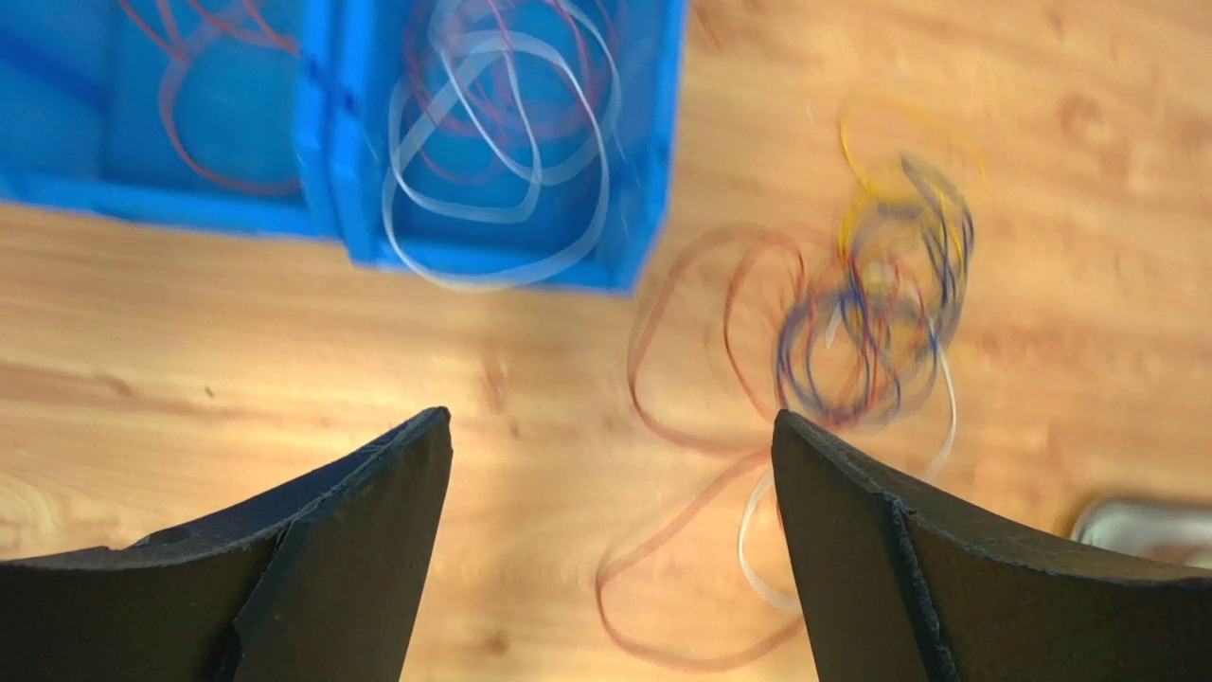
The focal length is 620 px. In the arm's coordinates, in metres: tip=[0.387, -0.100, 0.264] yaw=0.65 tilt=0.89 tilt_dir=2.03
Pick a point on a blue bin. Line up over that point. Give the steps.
Blue bin: pixel (651, 170)
Where the gripper would land: (526, 372)
Gap right in the image ≈ 0.048 m
Gap up in the image ≈ 0.101 m
Image right, in the arm's axes = (cos(yaw), sin(yaw)) = (cos(0.65), sin(0.65)) = (0.796, 0.605)
Image up, in the arm's axes = (-sin(yaw), cos(yaw)) = (-0.605, 0.796)
Move = gap right × image right + gap up × image up = 0.048 × (0.796, 0.605) + 0.101 × (-0.605, 0.796) = (-0.023, 0.109) m
Target = tip + move = (0.387, -0.100) + (-0.023, 0.109) = (0.364, 0.009) m
Distance to move = √((-0.023)² + 0.109²) = 0.111 m
Lined up to begin with (within 0.02 m)? 0.111 ≥ 0.02, so no
